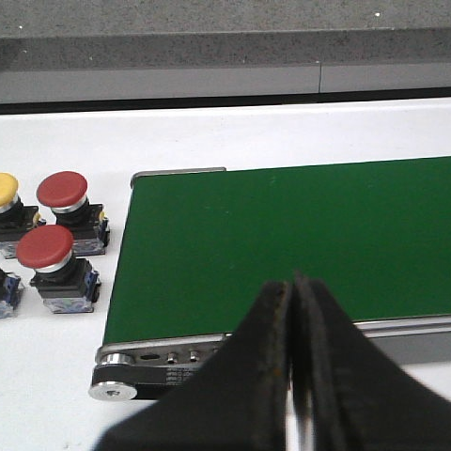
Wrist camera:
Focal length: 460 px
Can you estimate how wide the red button at (x=64, y=188) actually is? Answer: roughly 0.037 metres
For this image, determine the depth of the green conveyor belt. Answer: About 0.345 metres.
